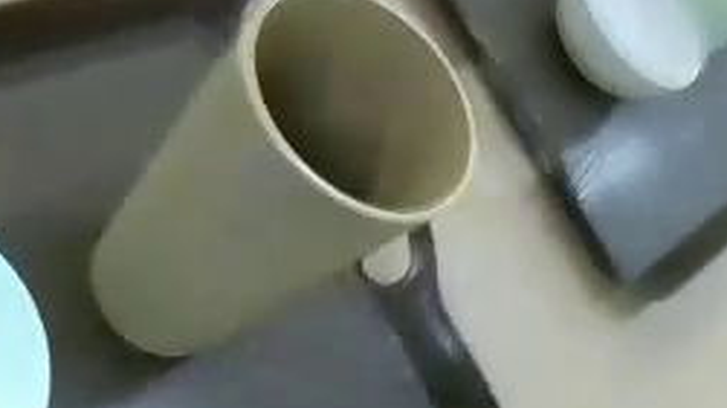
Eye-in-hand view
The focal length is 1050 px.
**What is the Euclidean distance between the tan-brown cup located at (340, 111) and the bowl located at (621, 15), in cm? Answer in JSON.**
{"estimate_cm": 37.2}

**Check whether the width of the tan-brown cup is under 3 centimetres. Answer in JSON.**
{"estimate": false}

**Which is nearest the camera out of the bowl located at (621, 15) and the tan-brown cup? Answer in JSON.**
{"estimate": "tan-brown cup"}

